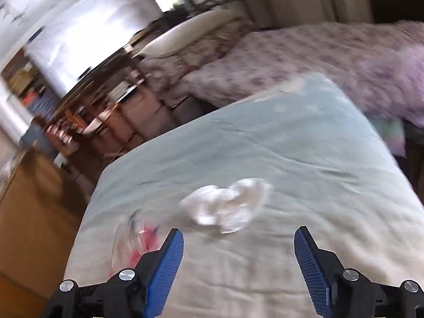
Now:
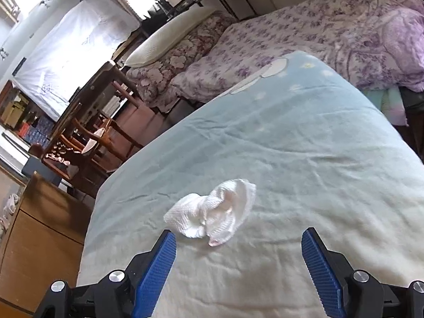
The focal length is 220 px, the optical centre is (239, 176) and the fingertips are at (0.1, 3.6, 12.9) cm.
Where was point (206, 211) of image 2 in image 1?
[222, 202]
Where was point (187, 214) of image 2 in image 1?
[203, 203]
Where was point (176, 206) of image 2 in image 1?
[193, 195]
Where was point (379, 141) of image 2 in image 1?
[378, 165]
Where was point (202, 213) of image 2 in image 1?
[217, 204]
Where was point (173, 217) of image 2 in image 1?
[189, 204]
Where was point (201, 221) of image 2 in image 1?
[215, 210]
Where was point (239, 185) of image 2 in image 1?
[255, 184]
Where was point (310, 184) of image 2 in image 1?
[315, 191]
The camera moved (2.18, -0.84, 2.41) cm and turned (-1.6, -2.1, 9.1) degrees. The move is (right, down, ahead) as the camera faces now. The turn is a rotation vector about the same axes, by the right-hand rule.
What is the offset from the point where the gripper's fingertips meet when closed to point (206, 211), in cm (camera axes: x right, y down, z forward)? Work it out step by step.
Same point in image 1: (222, 202)
Lens distortion: small
Without the rotation = (222, 202) rotated by (1.6, 2.1, -9.1) degrees = (234, 197)
Disparity in x = 234 − 206 = 28 px
Pixels from centre = 234 − 239 = -5 px
Depth = (focal length × move right − pixels from centre × move ahead) ÷ disparity = (220 × 2.18 − (-5) × 2.41) ÷ 28 = (479.6 − (-12.05)) ÷ 28 = 491.65 ÷ 28 = 17.6 cm
Right of the camera = (x − centre x) × depth ÷ focal length = (206 − 239) × 17.6 ÷ 220 = -2.6 cm
Down from the camera = (y − centre y) × depth ÷ focal length = (211 − 176) × 17.6 ÷ 220 = 2.8 cm
Offset = (right, down, depth) − fingertips = (-2.6, 2.8, 17.6) − (0.1, 3.6, 12.9) = (-2.7, -0.8, 4.7) cm
Between the fingers? no
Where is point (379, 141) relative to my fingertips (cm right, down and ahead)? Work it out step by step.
Same point in image 1: (378, 165)
Lens distortion: too large to triangulate
Estimated depth ≈ 14.0 cm
Right of the camera ≈ 10.5 cm
Down from the camera ≈ -2.6 cm
Offset = (right, down, depth) − fingertips = (10.5, -2.6, 14.0) − (0.1, 3.6, 12.9) = (10.4, -6.2, 1.1) cm
Between the fingers? no
